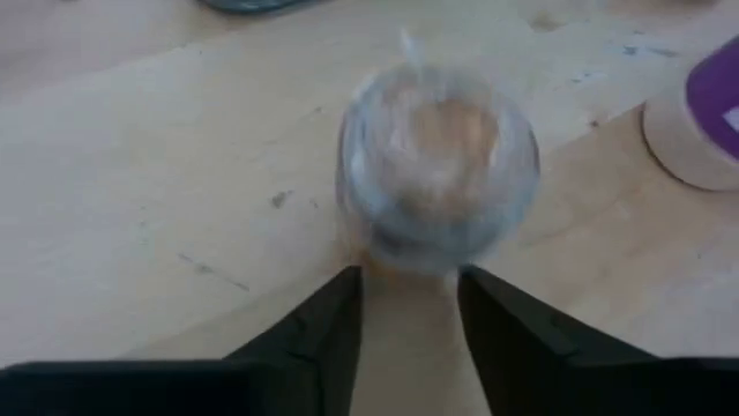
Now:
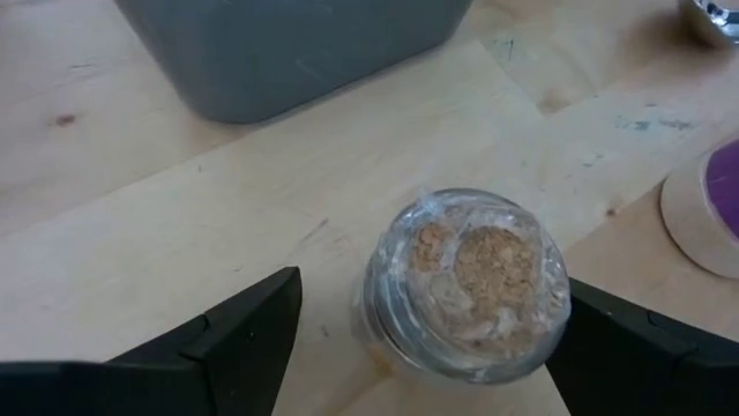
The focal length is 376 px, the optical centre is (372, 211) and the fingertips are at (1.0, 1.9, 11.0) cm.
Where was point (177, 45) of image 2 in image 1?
out of view
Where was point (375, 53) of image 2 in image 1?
out of view
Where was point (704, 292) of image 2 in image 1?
[679, 202]
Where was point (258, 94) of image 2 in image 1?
out of view
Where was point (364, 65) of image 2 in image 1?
out of view
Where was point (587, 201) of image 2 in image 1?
[572, 112]
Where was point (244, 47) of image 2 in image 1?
out of view
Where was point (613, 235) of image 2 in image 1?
[596, 144]
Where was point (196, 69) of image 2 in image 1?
out of view
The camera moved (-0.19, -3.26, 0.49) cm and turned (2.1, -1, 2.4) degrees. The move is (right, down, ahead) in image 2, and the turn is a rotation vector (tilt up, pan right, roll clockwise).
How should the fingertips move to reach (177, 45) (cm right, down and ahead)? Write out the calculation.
Match in image 1: out of view, so can't triangulate
Depth ≈ 9.3 cm
Right of the camera = (x - centre x) · depth / focal length = (177 - 372) · 9.3 / 376 = -4.8 cm
Down from the camera = (y - centre y) · depth / focal length = (45 - 211) · 9.3 / 376 = -4.1 cm
From the fingertips = (right, down, depth) - fingertips = (-4.8, -4.1, 9.3) - (1.0, 1.9, 11.0) = (-5.8, -6.0, -1.7) cm
Between the fingers? no
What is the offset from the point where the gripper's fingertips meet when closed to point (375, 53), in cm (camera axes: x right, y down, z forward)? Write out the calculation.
Match in image 1: out of view, so can't triangulate
Depth ≈ 13.6 cm
Right of the camera = (x - centre x) · depth / focal length = (375 - 372) · 13.6 / 376 = 0.1 cm
Down from the camera = (y - centre y) · depth / focal length = (53 - 211) · 13.6 / 376 = -5.7 cm
From the fingertips = (right, down, depth) - fingertips = (0.1, -5.7, 13.6) - (1.0, 1.9, 11.0) = (-0.9, -7.6, 2.6) cm
Between the fingers? no
